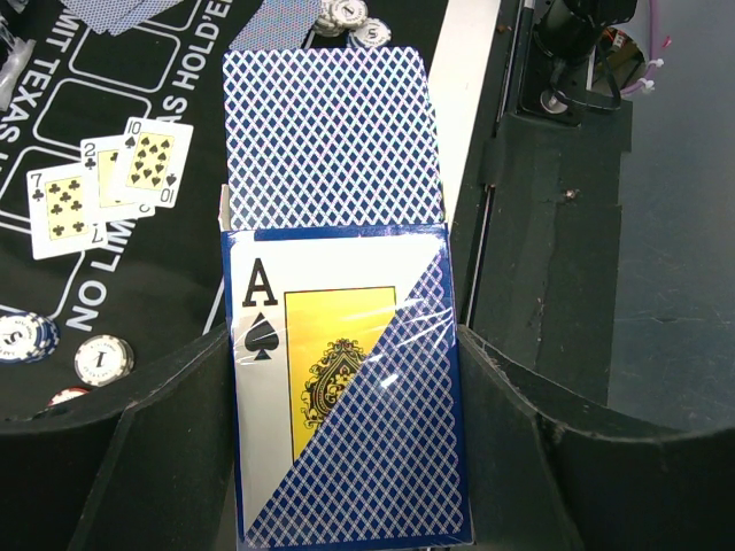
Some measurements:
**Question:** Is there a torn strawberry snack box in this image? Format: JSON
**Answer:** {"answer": false}

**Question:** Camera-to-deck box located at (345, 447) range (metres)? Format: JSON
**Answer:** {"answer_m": 0.121}

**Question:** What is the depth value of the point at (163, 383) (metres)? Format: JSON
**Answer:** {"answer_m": 0.086}

